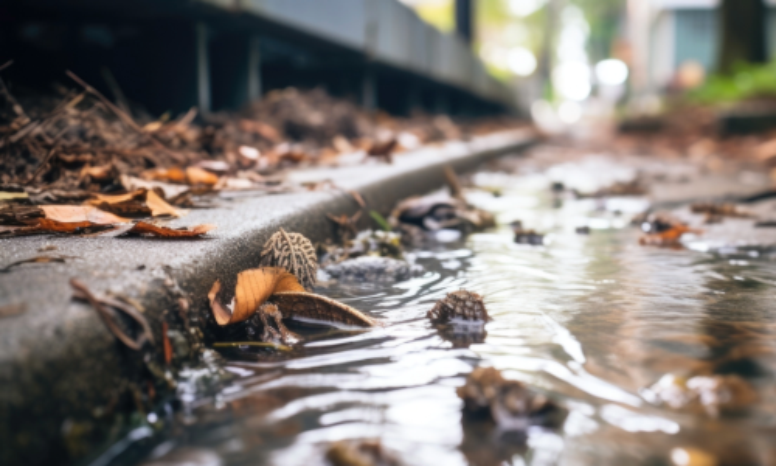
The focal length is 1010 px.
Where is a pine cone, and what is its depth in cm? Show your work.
Location: (292, 257)
Opposite edges: (269, 239), (315, 274)
Apparent size = sqrt((315 - 269)**2 + (274 - 239)**2) = 58 px
True size ~ 3.7 cm
Distance from the camera = focal length * true size / apparent size = 1010 * 3.7 / 58 = 64.4 cm
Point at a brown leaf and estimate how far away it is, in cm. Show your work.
Location: (318, 309)
Opposite edges: (272, 299), (376, 322)
Apparent size = sqrt((376 - 272)**2 + (322 - 299)**2) = 107 px
True size ~ 6.2 cm
Distance from the camera = focal length * true size / apparent size = 1010 * 6.2 / 107 = 58.5 cm
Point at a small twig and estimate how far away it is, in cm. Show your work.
Location: (124, 117)
Opposite edges: (67, 70), (183, 160)
Apparent size = sqrt((183 - 67)**2 + (160 - 70)**2) = 147 px
True size ~ 12.1 cm
Distance from the camera = focal length * true size / apparent size = 1010 * 12.1 / 147 = 83.1 cm
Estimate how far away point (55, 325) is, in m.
0.442
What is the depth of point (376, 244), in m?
0.794
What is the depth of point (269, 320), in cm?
57.1
